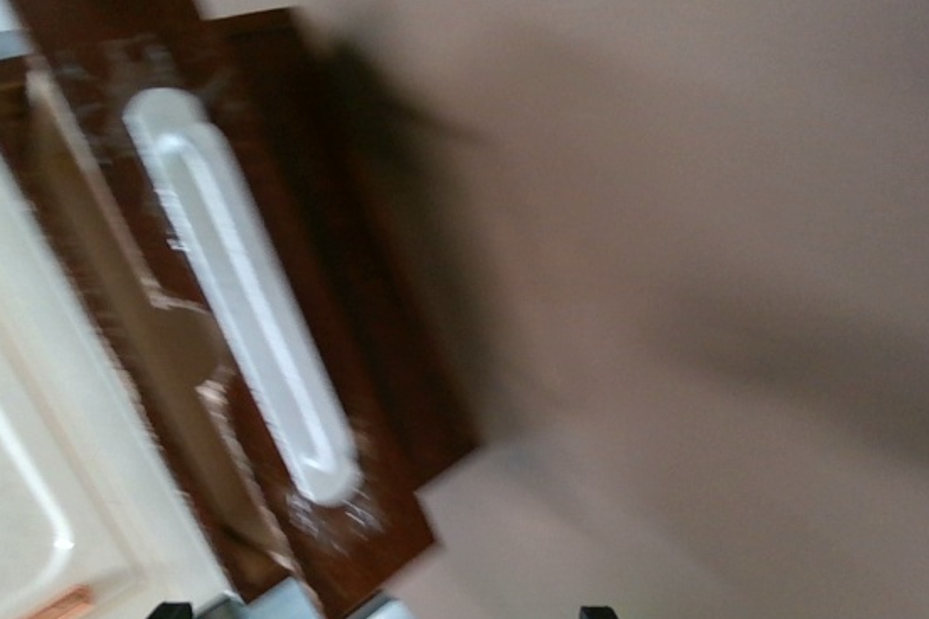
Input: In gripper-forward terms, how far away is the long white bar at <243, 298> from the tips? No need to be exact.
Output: 6 inches
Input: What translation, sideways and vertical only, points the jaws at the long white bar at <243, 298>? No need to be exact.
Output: 3 inches left and 2 inches up
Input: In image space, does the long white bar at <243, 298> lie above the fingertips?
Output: yes
